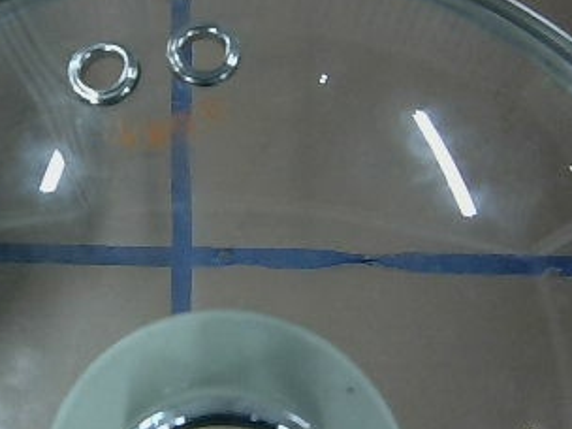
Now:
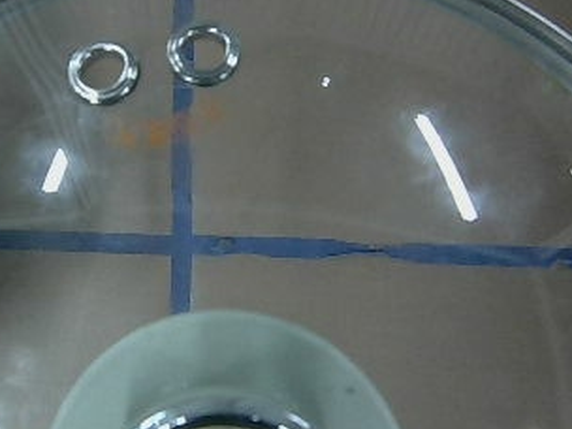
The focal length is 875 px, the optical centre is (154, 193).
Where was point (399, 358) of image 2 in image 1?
[396, 365]
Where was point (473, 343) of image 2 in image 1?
[468, 349]
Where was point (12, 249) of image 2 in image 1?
[16, 262]
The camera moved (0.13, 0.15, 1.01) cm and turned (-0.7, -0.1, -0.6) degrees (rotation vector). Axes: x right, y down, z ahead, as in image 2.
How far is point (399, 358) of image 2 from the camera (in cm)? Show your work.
In image 1: (396, 365)
Lens distortion: small
With the camera's turn undone = (396, 365) rotated by (0.7, 0.1, 0.6) degrees = (395, 357)
Parallax in x = 395 - 399 = -4 px, too small to triangulate
Estimated depth: about 41.0 cm
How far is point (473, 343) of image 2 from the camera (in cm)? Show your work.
In image 1: (468, 349)
Lens distortion: small
With the camera's turn undone = (468, 349) rotated by (0.7, 0.1, 0.6) degrees = (467, 341)
Parallax in x = 467 - 473 = -6 px, too small to triangulate
Estimated depth: about 40.5 cm
